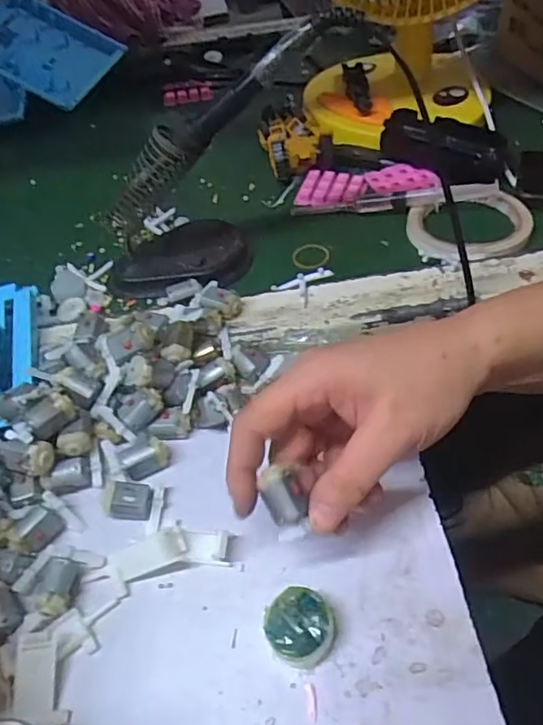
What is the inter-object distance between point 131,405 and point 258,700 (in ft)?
0.588

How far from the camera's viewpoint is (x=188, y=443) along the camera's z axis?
37.1 cm

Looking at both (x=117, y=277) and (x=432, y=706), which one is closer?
(x=432, y=706)

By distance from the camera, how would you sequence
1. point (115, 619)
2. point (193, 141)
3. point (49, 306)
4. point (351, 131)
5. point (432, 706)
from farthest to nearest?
point (351, 131) → point (49, 306) → point (193, 141) → point (115, 619) → point (432, 706)

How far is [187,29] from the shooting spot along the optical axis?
0.786m

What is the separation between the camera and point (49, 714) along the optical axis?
0.900 feet

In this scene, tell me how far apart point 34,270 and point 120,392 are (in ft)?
0.576

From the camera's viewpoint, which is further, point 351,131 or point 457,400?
point 351,131

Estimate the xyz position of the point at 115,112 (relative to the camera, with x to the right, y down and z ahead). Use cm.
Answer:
(-18.4, -29.6, 67.2)

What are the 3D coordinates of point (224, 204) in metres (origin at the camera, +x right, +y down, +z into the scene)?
(-0.044, -0.150, 0.540)

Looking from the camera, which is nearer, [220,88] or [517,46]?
[517,46]

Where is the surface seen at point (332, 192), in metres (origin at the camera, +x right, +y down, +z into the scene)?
(0.056, -0.155, 0.518)

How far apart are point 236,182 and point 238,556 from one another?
1.202 feet

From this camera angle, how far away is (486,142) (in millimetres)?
524

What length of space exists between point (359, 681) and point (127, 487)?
0.161m

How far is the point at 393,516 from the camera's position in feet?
1.063

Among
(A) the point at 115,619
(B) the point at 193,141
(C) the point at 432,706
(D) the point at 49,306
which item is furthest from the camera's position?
(D) the point at 49,306

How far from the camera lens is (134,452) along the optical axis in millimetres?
352

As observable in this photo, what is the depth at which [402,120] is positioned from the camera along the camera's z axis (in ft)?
1.748

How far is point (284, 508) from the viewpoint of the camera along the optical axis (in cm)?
26.8

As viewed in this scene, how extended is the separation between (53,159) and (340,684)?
0.569m

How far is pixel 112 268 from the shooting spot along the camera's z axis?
0.481m

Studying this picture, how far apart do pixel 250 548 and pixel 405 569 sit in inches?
3.33
